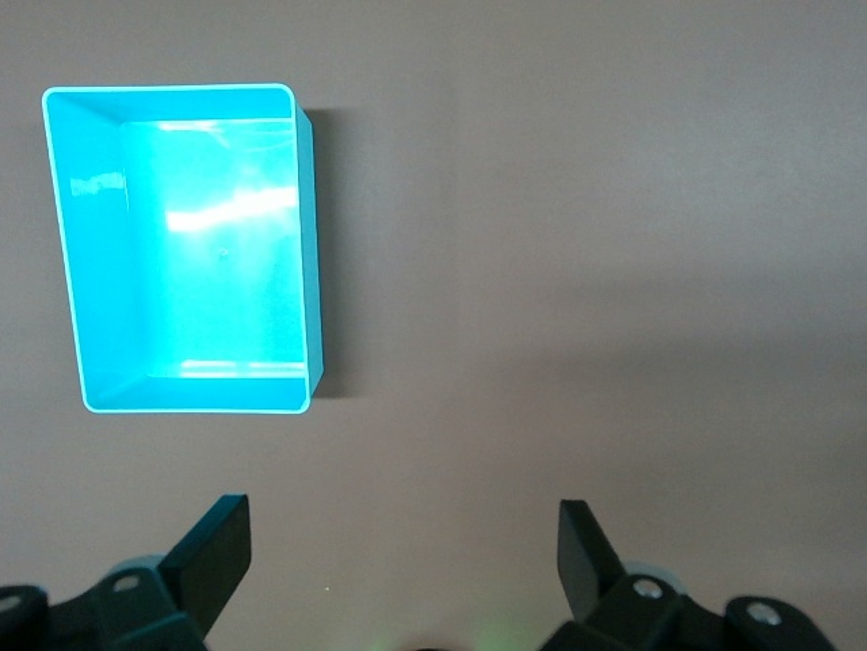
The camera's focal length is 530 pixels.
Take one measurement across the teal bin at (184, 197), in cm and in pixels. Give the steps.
Physical size ≈ 25.5 cm
Edge pixels: (63, 255), (315, 244)
Size in the image = √((315 - 63)² + (255 - 244)²) = 252 px
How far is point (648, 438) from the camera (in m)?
0.64
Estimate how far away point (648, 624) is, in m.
0.10
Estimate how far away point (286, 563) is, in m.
0.69
